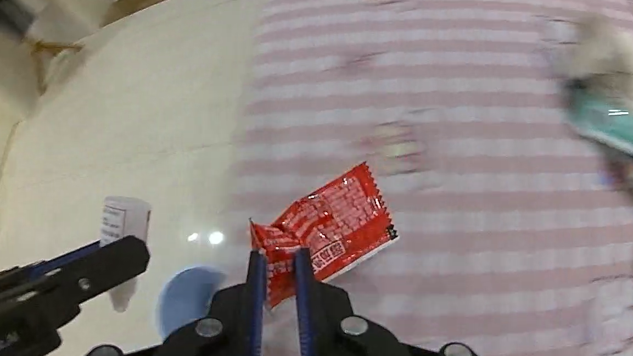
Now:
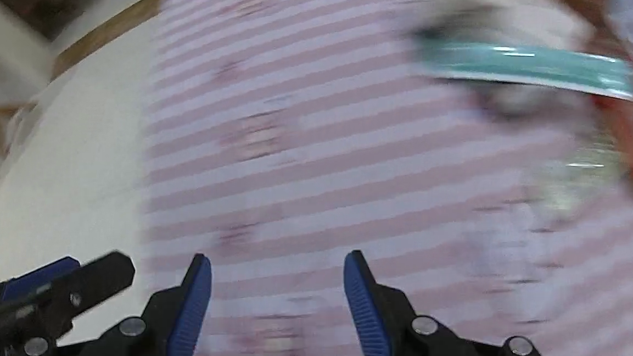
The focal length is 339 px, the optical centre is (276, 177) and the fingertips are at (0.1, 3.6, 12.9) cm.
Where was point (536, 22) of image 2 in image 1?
out of view
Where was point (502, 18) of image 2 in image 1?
out of view
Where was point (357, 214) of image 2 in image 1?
[488, 261]
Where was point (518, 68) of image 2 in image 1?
out of view
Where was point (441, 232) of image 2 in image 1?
[560, 295]
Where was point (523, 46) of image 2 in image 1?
out of view
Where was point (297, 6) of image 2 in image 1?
[433, 10]
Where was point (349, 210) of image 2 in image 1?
[482, 255]
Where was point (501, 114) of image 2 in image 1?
[624, 185]
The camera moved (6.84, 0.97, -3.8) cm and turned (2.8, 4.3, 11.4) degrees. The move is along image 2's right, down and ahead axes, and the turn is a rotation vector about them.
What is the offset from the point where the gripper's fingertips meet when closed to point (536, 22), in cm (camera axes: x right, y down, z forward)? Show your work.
Match in image 1: out of view, so can't triangulate
Estimated depth ≈ 17.7 cm
Right of the camera ≈ 19.4 cm
Down from the camera ≈ -11.5 cm
Offset = (right, down, depth) − fingertips = (19.4, -11.5, 17.7) − (0.1, 3.6, 12.9) = (19.3, -15.1, 4.8) cm
Is that point where the fingertips would close? no
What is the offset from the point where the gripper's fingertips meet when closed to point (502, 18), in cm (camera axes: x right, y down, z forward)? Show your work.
Match in image 1: out of view, so can't triangulate
Estimated depth ≈ 19.8 cm
Right of the camera ≈ 17.6 cm
Down from the camera ≈ -12.3 cm
Offset = (right, down, depth) − fingertips = (17.6, -12.3, 19.8) − (0.1, 3.6, 12.9) = (17.5, -15.9, 6.9) cm
Is that point where the fingertips would close? no
